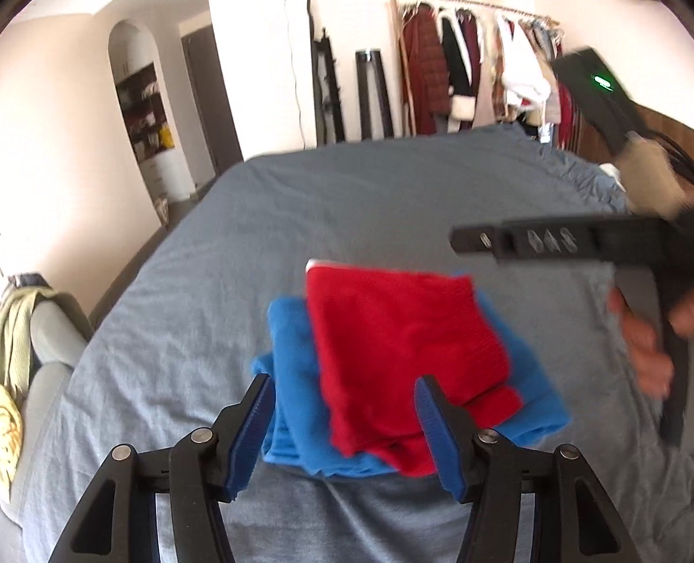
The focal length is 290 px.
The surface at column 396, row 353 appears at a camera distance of 20.3 cm.
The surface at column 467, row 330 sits 20.7 cm from the camera.
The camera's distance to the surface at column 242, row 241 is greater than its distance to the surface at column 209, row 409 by 32.7 cm.
